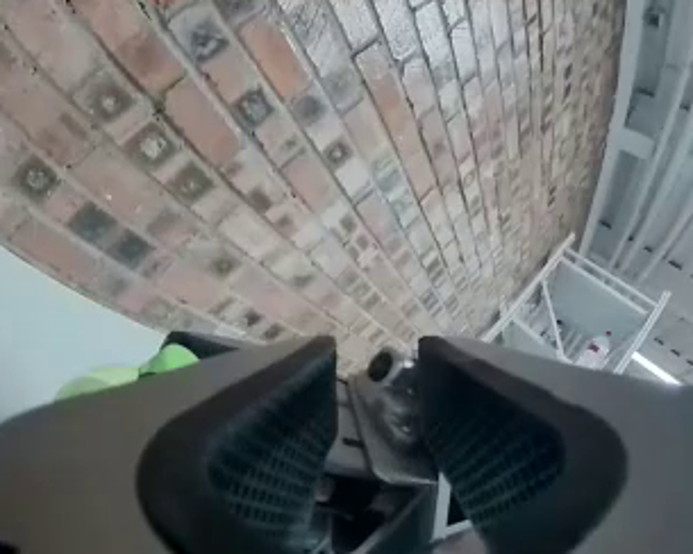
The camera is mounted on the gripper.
[INFO] nearer item, pixel (401, 341) vs pixel (176, 321): pixel (176, 321)
[INFO] pixel (539, 78) distance from lens (millimeters): 723
[INFO] pixel (62, 71)/pixel (103, 137) closer to camera: pixel (62, 71)
[INFO] estimated depth of pixel (525, 39) (millimeters): 597
[INFO] Euclidean distance pixel (539, 78) to pixel (544, 137) (millimeters): 258
[INFO] pixel (401, 341) to pixel (62, 71) dist (millimeters): 1142
[INFO] spatial distance pixel (103, 137) to pixel (525, 39) (millimeters): 845
[INFO] camera-to-pixel (544, 137) distance (millimeters): 936
